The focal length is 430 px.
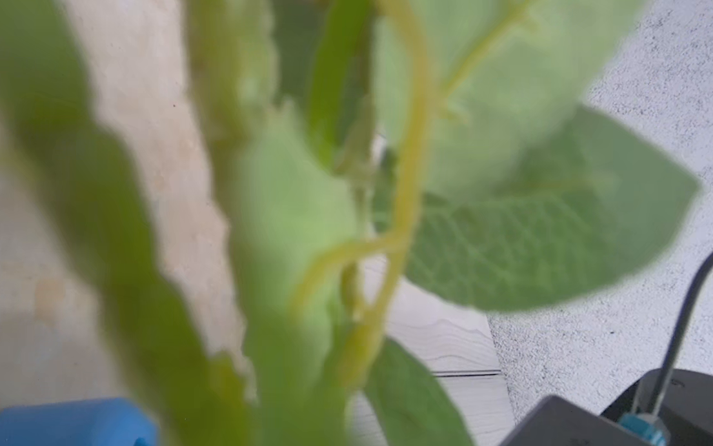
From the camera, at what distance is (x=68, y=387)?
0.160 meters

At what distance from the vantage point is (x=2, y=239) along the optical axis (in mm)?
143

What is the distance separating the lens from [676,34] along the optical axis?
0.585 m

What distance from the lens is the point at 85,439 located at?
114 mm

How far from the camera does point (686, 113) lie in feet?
1.936

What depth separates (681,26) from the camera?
58.4 centimetres

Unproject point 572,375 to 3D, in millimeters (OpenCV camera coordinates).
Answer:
(279, 186, 609)

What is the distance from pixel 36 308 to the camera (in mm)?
153

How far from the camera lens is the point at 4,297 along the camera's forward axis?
0.463 feet

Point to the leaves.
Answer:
(522, 43)

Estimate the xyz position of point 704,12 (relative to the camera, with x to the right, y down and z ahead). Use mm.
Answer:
(429, -247, 581)
